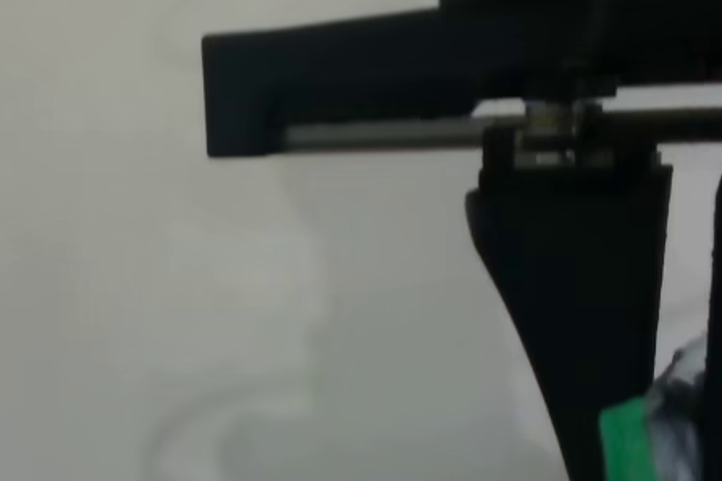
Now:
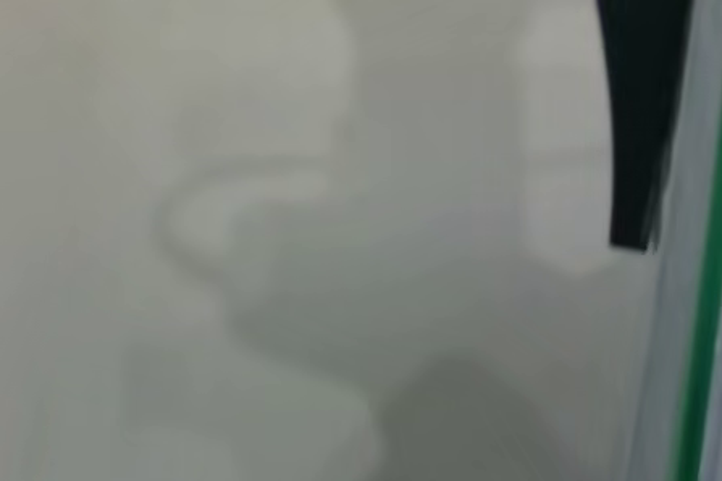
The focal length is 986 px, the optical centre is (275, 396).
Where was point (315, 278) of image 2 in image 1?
[273, 471]
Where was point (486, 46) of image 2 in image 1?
[434, 218]
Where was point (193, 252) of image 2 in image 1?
[148, 451]
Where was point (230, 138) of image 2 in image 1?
[182, 329]
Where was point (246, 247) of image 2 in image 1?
[202, 443]
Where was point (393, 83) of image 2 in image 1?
[342, 262]
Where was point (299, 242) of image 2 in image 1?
[256, 434]
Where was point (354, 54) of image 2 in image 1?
[303, 235]
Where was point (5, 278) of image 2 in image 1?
out of view
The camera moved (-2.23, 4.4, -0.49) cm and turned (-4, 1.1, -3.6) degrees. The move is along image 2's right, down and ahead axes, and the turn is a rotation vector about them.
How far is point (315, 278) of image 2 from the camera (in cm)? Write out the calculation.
In image 1: (273, 471)
Lens distortion: small
Corrected for the turn = (273, 471) rotated by (4, -1.1, 3.6) degrees = (252, 401)
Shift in y = 401 - 278 = 123 px
Pixels from centre = 401 - 396 = 5 px
Depth = (focal length * move down - pixels from centre * move ahead) / shift = (986 * 4.4 - 5 * (-0.49)) / 123 = (4338.4 - (-2.45)) / 123 = 4340.85 / 123 = 35.3 cm
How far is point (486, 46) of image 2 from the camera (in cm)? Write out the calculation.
In image 1: (434, 218)
Lens distortion: small
Corrected for the turn = (434, 218) rotated by (4, -1.1, 3.6) degrees = (430, 157)
Shift in y = 157 - 46 = 111 px
Pixels from centre = 157 - 396 = -239 px
Depth = (focal length * move down - pixels from centre * move ahead) / shift = (986 * 4.4 - (-239) * (-0.49)) / 111 = (4338.4 - 117.11) / 111 = 4221.29 / 111 = 38.0 cm
